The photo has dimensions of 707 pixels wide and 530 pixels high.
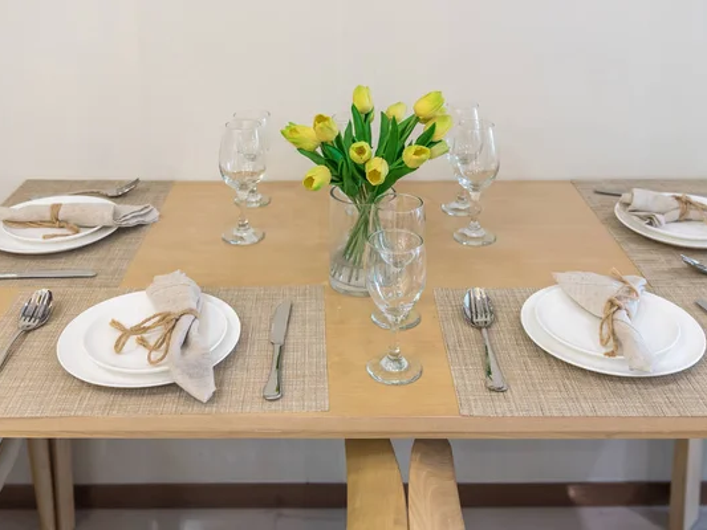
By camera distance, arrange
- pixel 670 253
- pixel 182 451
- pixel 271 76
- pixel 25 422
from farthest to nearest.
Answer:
pixel 182 451 → pixel 271 76 → pixel 670 253 → pixel 25 422

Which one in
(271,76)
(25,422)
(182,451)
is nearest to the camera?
(25,422)

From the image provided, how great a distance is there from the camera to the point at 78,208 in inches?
56.0

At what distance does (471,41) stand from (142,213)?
2.36ft

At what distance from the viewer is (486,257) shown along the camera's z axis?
1.39m

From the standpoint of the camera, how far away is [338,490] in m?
1.98

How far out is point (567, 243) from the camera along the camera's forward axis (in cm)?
143

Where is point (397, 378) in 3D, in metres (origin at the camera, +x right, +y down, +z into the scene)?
(0.06, 0.15, 1.07)

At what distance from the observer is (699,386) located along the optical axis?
3.41 feet

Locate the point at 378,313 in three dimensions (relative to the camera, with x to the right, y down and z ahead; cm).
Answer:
(4, 7, 122)

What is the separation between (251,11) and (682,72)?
2.87 feet

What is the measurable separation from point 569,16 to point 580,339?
0.77 m

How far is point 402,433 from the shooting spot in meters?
1.00

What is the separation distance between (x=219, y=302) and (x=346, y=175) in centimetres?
27

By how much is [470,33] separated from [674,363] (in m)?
0.82

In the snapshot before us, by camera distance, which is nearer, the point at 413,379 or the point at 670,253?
the point at 413,379

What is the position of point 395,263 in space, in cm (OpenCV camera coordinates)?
(6, 0, 106)

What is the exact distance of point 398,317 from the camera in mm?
1092

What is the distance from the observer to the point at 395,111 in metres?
1.26

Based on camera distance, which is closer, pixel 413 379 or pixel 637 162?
pixel 413 379

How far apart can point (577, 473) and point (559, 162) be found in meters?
0.78

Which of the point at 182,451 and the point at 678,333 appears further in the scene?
the point at 182,451

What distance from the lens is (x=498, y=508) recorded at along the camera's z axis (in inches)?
79.0
